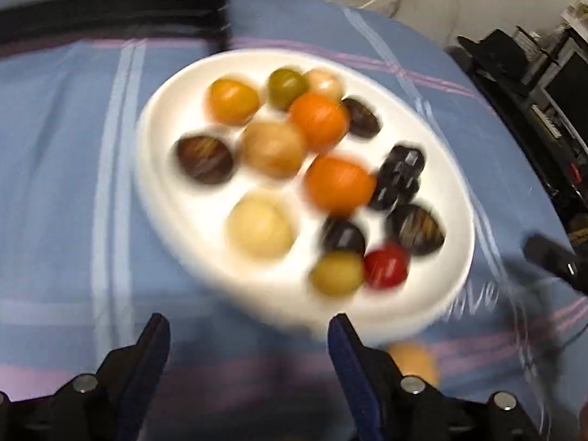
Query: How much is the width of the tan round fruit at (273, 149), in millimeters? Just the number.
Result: 44
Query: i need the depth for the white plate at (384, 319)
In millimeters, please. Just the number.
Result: 175
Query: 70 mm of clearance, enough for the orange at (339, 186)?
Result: yes
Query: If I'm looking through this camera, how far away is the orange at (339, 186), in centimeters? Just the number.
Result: 19.4
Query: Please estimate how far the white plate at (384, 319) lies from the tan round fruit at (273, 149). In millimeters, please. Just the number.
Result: 123
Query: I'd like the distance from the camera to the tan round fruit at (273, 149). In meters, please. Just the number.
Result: 0.206
